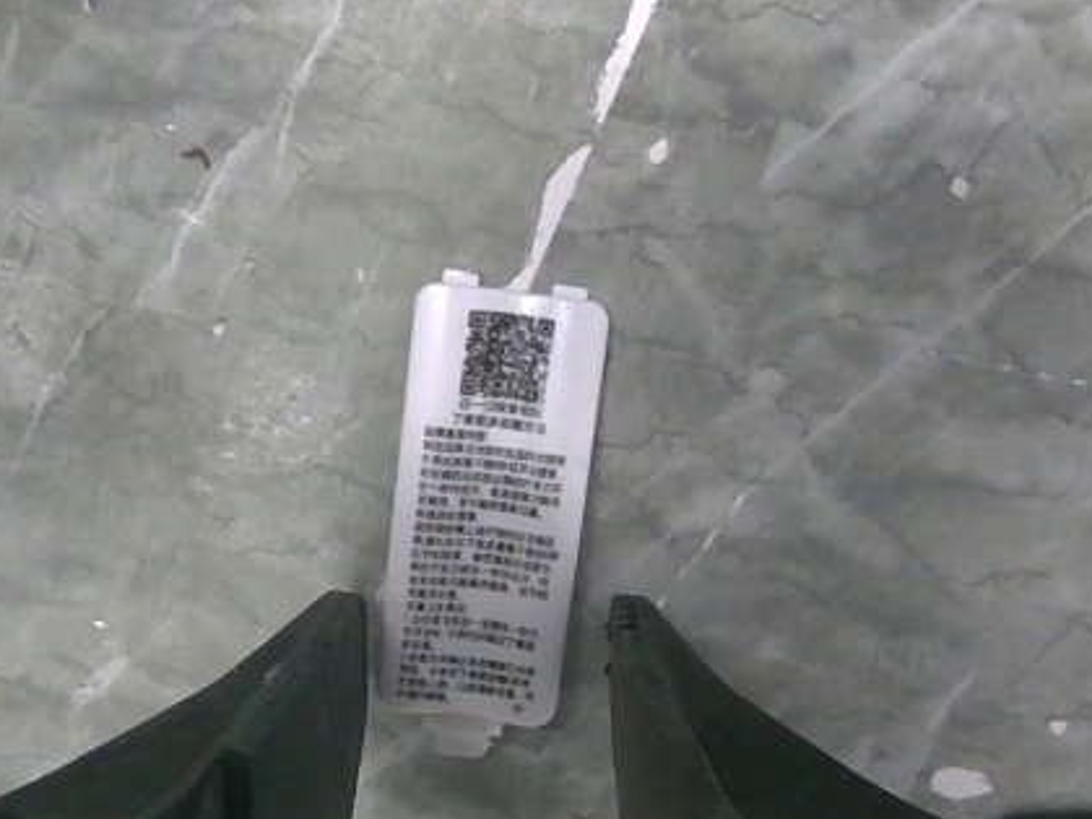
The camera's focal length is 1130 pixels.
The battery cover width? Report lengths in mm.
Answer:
The battery cover: about 25 mm.
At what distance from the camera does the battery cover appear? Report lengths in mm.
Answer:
About 149 mm from the camera.
